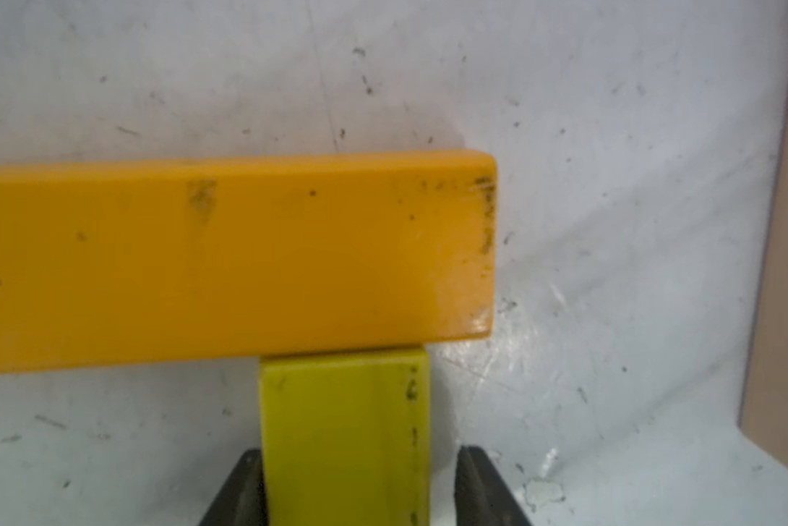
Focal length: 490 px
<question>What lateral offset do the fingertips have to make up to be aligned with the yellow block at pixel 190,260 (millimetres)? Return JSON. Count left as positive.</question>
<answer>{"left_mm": 25}</answer>
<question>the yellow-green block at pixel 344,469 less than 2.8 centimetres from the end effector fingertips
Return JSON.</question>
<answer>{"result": true}</answer>
